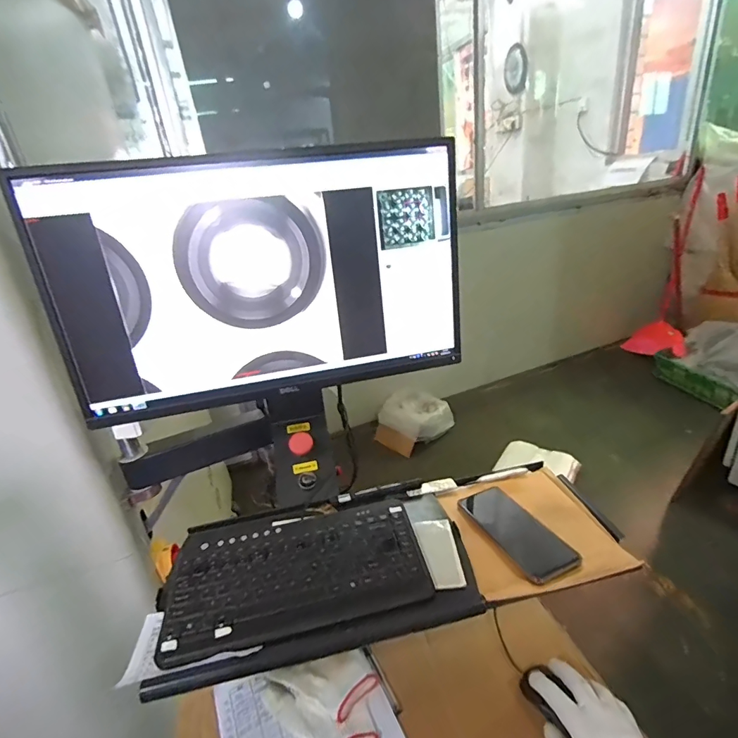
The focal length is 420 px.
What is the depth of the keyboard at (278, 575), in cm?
55.9
